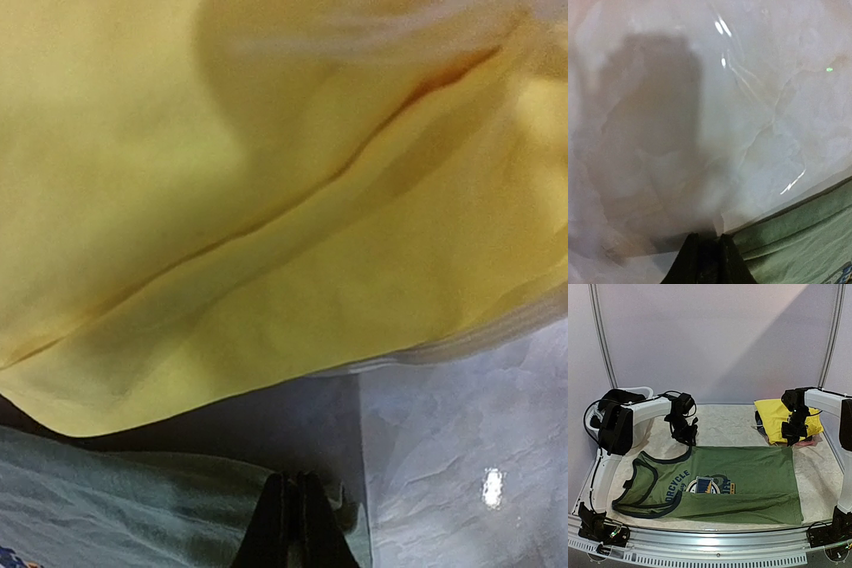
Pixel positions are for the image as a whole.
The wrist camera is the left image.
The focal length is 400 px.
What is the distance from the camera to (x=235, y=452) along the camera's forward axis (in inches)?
6.15

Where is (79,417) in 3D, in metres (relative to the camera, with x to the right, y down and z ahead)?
(-0.049, 0.032, 0.084)

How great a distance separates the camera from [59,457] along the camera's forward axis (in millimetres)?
163

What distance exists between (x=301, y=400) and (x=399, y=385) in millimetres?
37

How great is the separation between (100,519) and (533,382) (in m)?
0.224

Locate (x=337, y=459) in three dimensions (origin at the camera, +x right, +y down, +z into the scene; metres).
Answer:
(0.022, 0.073, 0.157)

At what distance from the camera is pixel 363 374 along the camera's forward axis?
0.460 feet

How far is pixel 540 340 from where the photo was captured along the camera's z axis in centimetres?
13.4

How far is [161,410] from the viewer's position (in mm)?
85

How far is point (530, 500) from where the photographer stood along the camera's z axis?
0.175m

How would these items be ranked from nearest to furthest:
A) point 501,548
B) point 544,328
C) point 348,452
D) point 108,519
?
point 544,328, point 348,452, point 108,519, point 501,548

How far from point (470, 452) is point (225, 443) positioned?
0.108 metres

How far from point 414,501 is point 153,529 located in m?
0.132

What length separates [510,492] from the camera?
6.72 inches

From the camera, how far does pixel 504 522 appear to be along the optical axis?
18.3 cm

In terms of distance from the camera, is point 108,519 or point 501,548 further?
point 501,548

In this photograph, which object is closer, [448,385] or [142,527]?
[448,385]
